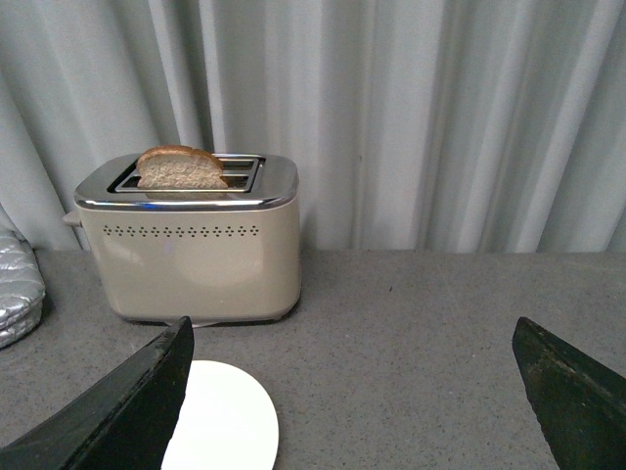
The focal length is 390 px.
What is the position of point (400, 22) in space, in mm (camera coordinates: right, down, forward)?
(115, -289, 512)

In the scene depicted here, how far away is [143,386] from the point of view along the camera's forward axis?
7.4 cm

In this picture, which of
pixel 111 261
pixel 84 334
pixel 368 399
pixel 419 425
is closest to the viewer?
pixel 419 425

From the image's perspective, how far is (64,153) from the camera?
61.9 cm

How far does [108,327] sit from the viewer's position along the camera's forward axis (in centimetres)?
51.1

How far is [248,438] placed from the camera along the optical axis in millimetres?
374

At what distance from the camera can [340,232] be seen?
0.69 metres

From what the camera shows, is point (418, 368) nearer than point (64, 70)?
Yes

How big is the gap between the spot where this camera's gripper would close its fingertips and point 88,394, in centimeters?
5.8

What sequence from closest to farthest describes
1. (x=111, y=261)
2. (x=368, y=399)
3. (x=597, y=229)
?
(x=368, y=399)
(x=111, y=261)
(x=597, y=229)

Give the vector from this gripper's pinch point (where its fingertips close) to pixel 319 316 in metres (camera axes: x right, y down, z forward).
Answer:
(0.000, 0.082, 0.429)

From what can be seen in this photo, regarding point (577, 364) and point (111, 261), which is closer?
point (577, 364)

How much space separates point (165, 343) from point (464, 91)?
0.61 meters

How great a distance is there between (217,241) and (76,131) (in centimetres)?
34.7

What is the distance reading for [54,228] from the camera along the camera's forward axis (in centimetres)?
65.3

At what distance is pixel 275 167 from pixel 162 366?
431mm

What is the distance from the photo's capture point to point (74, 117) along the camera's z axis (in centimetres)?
58.0

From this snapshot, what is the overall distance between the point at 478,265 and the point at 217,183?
44.3cm

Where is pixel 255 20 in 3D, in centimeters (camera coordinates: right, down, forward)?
(-8.1, -30.8, 54.2)

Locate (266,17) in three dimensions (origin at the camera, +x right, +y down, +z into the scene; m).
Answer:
(-0.066, -0.312, 0.541)

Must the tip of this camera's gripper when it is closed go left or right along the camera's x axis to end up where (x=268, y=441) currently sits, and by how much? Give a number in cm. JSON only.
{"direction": "left", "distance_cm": 5.0}

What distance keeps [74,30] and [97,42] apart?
27 millimetres

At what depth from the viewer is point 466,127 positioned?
0.60 meters

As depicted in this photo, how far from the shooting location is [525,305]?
0.55m

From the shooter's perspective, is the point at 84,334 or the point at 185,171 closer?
the point at 185,171

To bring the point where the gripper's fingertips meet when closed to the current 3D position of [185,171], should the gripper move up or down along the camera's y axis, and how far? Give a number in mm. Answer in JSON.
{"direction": "up", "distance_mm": 97}

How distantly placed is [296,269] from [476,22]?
1.369 ft
